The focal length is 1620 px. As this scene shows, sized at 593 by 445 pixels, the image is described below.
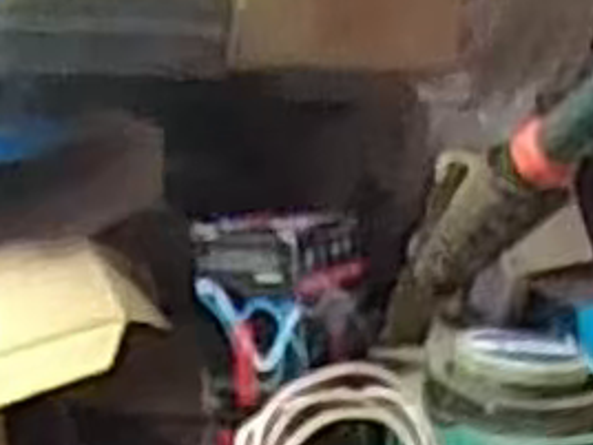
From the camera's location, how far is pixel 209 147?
0.807 metres

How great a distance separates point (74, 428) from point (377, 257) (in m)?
0.173

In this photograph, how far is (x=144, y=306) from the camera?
2.177ft

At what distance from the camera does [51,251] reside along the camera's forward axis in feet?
2.103

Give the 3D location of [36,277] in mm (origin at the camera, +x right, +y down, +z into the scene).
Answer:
(-99, 22, 637)

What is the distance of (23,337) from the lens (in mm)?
625

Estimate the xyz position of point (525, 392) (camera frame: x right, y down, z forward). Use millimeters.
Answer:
(89, 67, 627)

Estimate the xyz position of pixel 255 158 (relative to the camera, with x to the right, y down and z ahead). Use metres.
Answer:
(-0.019, -0.031, 0.803)

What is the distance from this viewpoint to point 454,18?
74.3cm

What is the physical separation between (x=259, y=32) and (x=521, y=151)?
5.08 inches

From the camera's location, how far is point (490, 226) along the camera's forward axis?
639mm

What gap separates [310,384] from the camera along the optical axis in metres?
0.629

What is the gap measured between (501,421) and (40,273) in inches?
7.30

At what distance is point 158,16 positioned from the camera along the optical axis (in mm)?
650

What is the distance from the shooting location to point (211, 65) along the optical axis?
0.668 meters
